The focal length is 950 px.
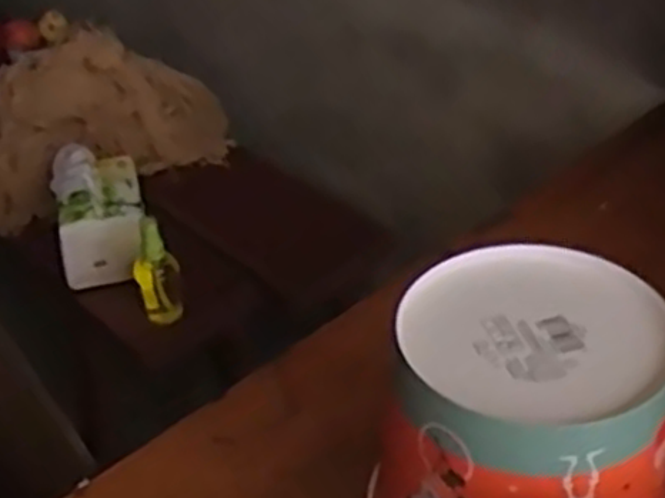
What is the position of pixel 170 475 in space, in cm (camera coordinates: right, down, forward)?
(-9.9, 13.9, 57.5)

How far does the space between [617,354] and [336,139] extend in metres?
0.866

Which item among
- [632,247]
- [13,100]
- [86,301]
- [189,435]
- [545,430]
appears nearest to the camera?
[545,430]

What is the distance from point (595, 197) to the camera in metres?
0.801

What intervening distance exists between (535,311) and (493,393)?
0.061m

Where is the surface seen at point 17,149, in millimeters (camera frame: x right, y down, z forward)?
(-376, -119, 1138)

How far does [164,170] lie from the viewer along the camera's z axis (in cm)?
121.3

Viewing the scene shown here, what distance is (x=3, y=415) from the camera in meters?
1.022

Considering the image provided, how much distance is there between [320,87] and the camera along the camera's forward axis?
4.259 ft

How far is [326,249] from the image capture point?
1.251 m

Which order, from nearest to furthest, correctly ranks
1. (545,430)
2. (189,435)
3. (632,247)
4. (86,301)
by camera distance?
(545,430), (189,435), (632,247), (86,301)

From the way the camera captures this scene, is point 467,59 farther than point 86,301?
Yes

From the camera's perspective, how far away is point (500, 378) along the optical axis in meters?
0.435

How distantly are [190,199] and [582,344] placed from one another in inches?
33.22

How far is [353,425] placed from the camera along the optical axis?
58.3 centimetres

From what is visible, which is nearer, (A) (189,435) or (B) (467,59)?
(A) (189,435)

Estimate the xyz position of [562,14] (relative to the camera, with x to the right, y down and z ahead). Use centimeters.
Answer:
(26.2, -26.6, 110.8)

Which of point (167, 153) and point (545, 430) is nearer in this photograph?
point (545, 430)

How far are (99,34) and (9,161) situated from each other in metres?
0.191

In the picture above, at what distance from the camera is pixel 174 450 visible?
1.935ft

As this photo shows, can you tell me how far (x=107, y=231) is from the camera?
100.0 centimetres

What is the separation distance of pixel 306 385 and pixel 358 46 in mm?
761

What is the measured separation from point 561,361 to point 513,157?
0.757 meters
